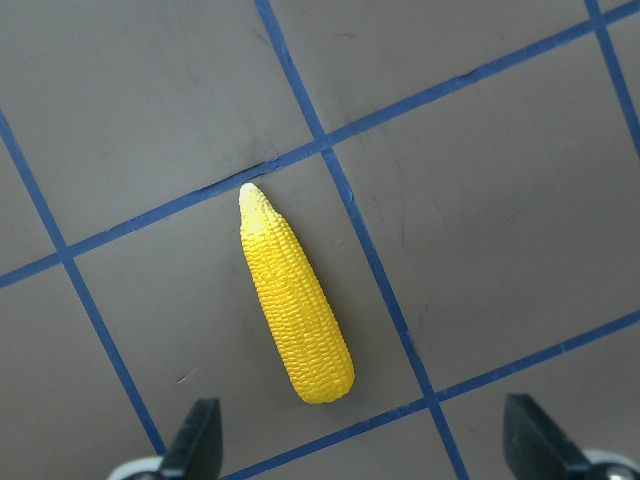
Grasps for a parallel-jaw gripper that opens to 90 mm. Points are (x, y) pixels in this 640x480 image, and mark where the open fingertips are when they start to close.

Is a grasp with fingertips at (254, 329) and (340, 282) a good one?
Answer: Yes

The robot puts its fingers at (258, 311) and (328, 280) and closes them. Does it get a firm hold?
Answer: Yes

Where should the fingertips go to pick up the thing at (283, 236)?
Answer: [[250, 304], [330, 272]]

